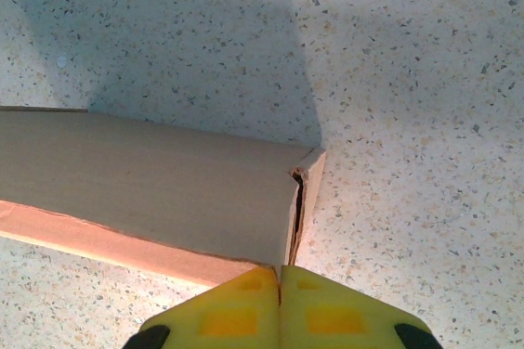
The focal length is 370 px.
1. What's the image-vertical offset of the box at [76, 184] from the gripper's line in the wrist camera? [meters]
0.011 up
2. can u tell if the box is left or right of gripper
left
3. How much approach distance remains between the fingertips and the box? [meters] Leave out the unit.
0.032
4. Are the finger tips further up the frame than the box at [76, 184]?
no
